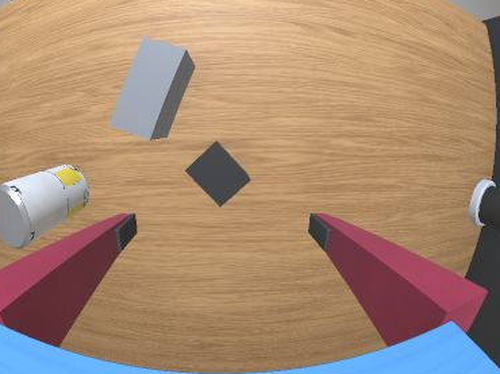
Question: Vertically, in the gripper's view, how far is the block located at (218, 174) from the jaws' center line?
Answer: up by 0.3 inches

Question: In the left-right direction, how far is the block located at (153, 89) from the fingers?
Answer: left by 2.4 inches

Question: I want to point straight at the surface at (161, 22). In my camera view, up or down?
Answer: up

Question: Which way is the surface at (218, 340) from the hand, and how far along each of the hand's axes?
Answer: left by 0.3 inches; down by 10.5 inches; forward by 6.1 inches

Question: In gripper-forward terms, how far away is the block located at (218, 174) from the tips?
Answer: 4.6 inches

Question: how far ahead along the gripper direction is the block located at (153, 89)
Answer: 3.2 inches

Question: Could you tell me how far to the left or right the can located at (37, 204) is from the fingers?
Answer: left by 6.8 inches

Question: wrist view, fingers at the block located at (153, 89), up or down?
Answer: up

